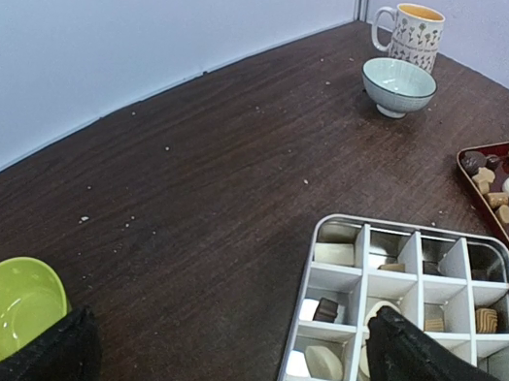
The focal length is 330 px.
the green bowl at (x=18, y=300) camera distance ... 9.7 inches
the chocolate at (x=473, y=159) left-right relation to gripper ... Right
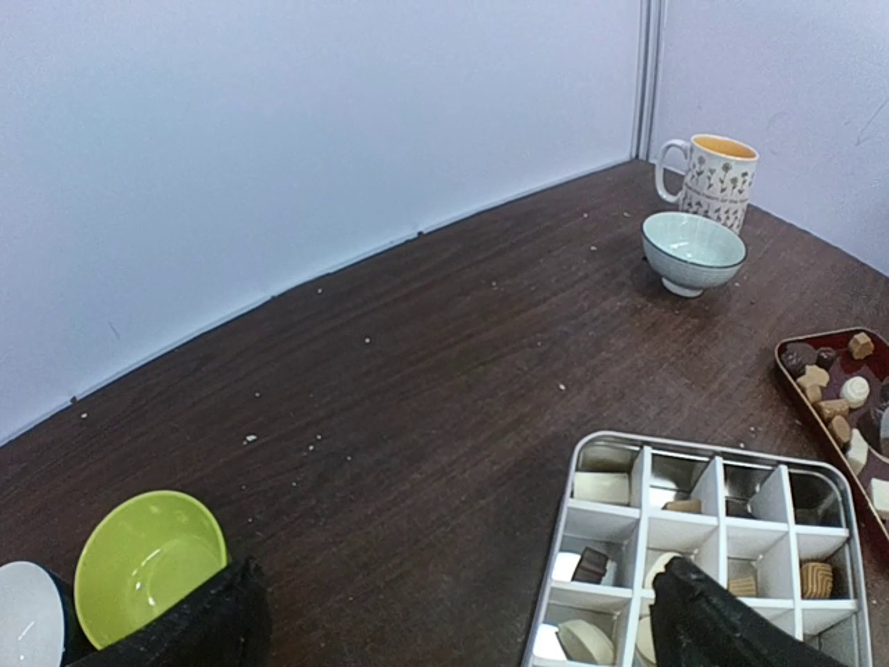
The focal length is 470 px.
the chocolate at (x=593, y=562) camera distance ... 9.1 inches
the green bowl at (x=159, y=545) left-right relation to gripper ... Left
